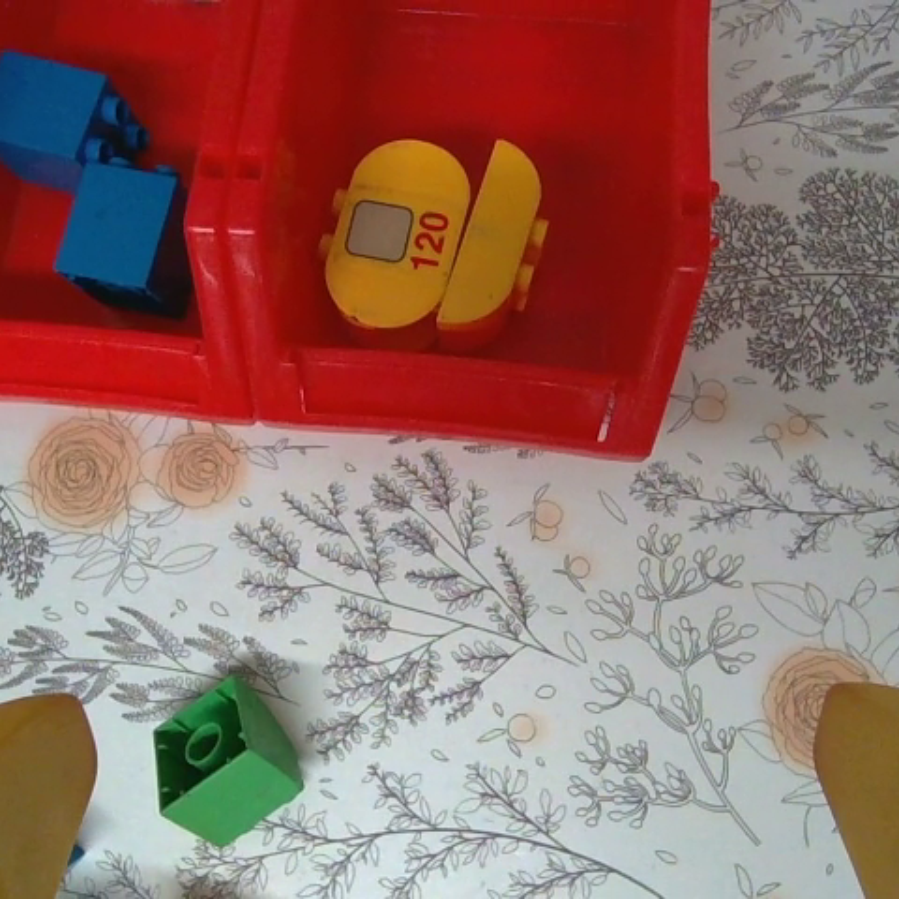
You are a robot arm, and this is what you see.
**Name the side of the studded blue brick located at (53, 117) where the green brick located at (227, 766) is, left or right.**
right

**If the gripper swept sideways toward the green brick located at (227, 766), which of its sides, left or right, would the gripper reach first, as seen from the camera?**
right

**Would it be wrong to say the studded blue brick located at (53, 117) is in the left half of the picture?**
no

